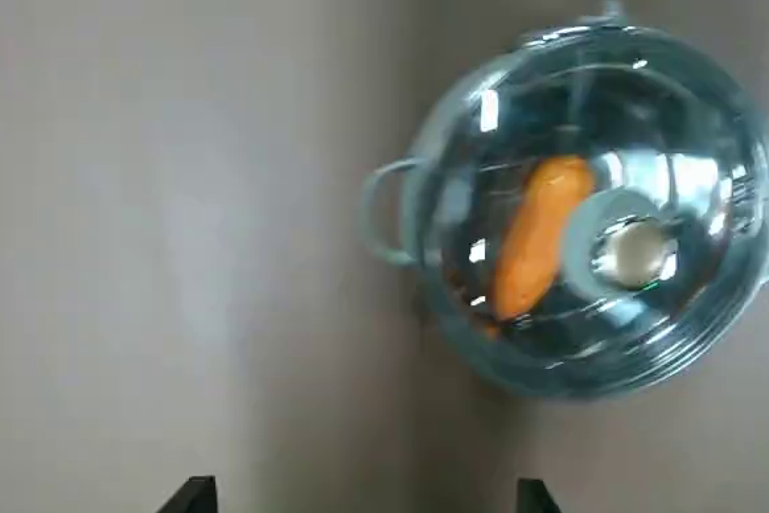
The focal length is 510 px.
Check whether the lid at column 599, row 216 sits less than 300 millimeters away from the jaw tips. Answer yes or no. Yes
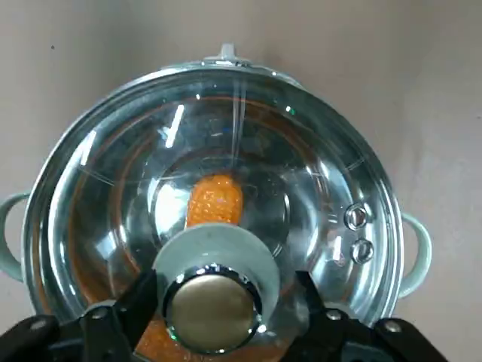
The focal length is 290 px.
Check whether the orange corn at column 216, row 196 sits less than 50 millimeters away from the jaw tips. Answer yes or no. No
